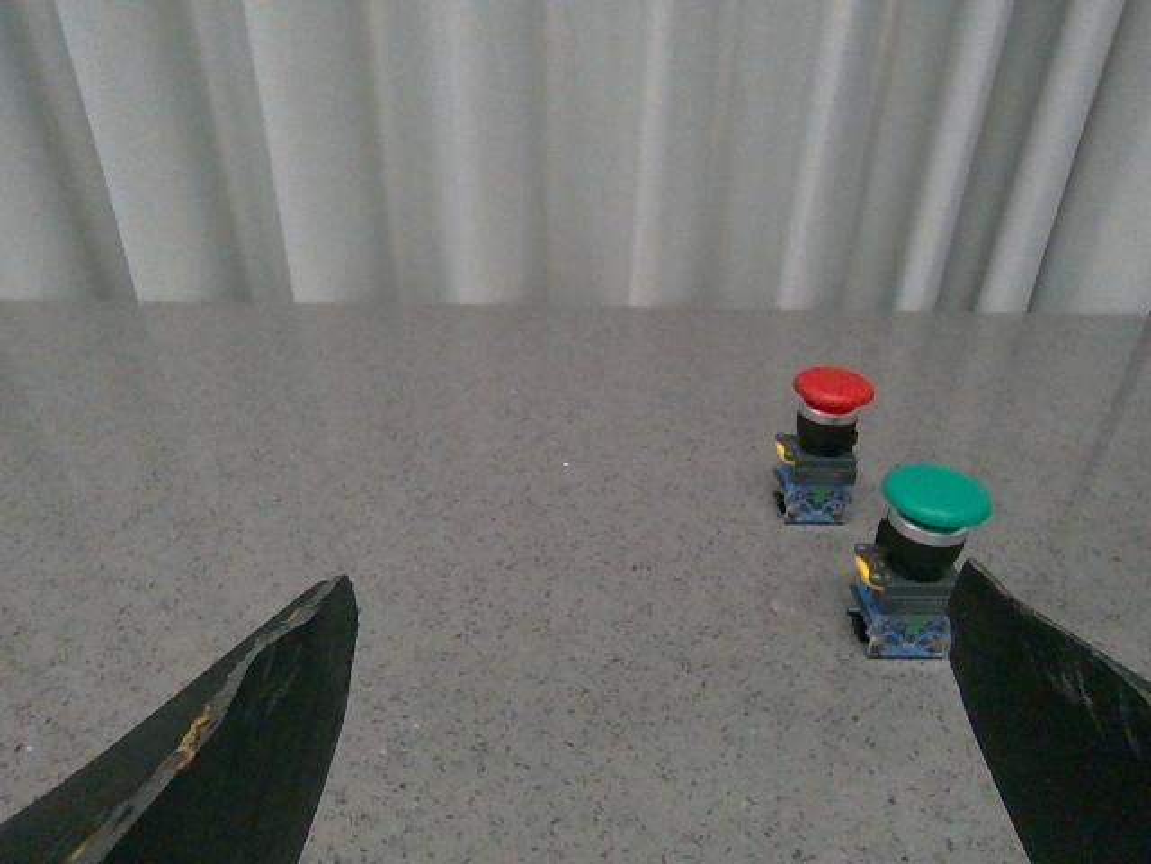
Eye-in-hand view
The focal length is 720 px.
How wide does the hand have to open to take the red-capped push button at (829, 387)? 3.6 centimetres
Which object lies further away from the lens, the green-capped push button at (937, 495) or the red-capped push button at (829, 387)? The red-capped push button
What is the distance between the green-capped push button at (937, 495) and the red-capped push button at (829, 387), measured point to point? 9.2 centimetres
